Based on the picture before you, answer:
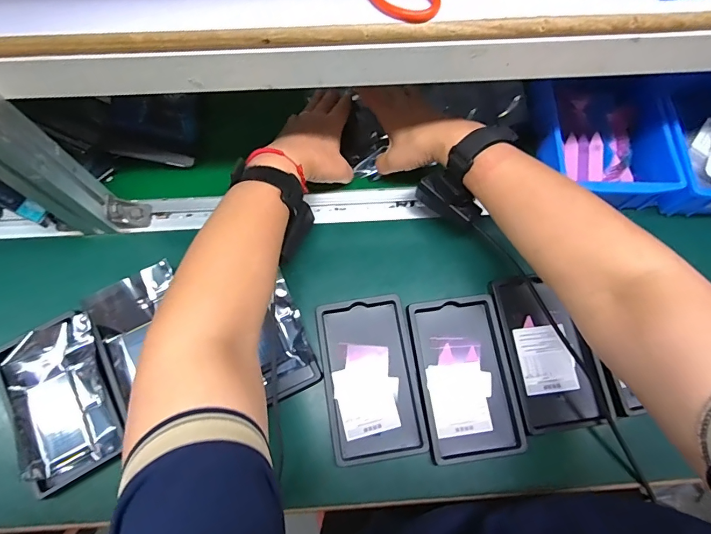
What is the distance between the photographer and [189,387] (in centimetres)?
24.7

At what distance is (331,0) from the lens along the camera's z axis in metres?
0.315

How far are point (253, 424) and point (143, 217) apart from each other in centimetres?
33.9

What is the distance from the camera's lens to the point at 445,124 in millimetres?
430

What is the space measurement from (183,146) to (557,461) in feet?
1.814

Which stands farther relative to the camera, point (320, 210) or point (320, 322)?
point (320, 210)

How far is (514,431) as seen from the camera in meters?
0.415

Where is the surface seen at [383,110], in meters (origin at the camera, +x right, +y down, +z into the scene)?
(0.031, -0.177, 0.475)

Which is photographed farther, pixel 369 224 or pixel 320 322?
pixel 369 224

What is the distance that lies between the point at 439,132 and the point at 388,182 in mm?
110

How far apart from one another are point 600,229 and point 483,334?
169 mm

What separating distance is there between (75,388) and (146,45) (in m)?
0.338

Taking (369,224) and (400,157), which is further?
(369,224)

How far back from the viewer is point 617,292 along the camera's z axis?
0.314 m

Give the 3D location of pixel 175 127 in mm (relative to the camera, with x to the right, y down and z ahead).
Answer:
(-216, -167, 504)

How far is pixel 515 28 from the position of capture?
306 mm

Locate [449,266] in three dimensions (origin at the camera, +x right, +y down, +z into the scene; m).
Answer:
(0.109, 0.000, 0.489)

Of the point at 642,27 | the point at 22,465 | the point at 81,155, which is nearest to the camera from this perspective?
the point at 642,27

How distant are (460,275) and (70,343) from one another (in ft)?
1.391

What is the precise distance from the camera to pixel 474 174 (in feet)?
1.316

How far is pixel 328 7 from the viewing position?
12.42 inches

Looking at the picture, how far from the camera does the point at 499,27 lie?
304 millimetres

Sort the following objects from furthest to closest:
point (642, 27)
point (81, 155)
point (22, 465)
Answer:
point (81, 155)
point (22, 465)
point (642, 27)
